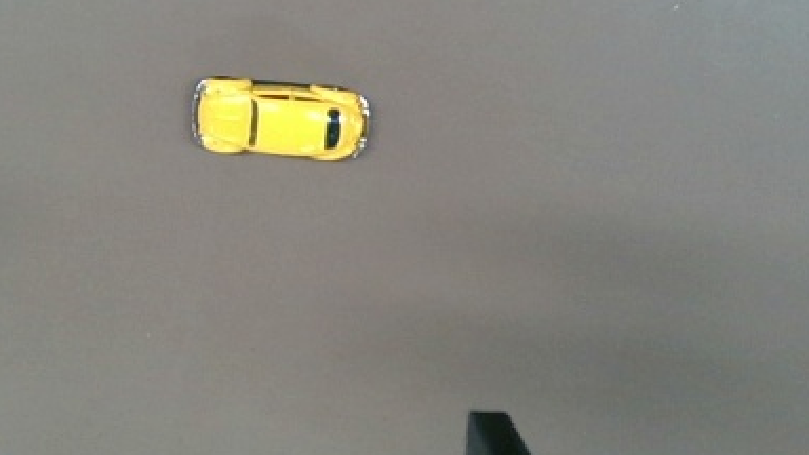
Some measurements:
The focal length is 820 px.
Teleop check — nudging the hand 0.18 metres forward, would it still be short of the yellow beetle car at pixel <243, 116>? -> yes
